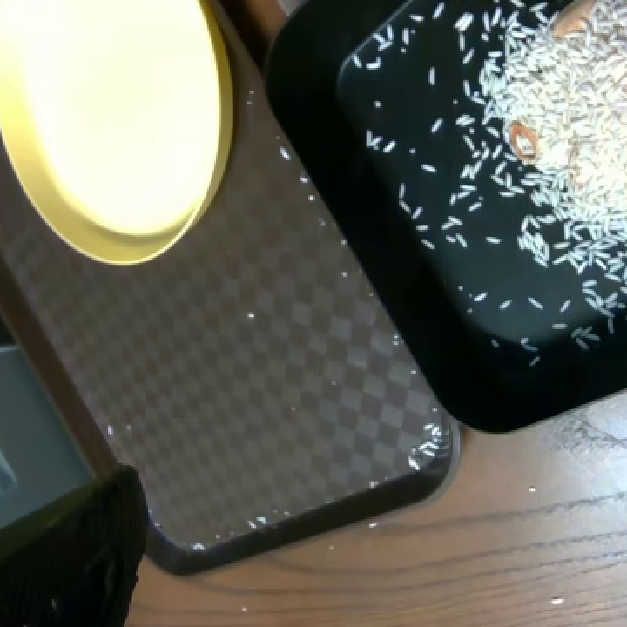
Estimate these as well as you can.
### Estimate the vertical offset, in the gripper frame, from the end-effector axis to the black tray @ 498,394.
down: 67 mm

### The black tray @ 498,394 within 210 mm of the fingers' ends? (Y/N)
Y

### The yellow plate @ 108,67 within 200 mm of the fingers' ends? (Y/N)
N

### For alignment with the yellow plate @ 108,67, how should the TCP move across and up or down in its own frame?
left: 162 mm and up: 65 mm

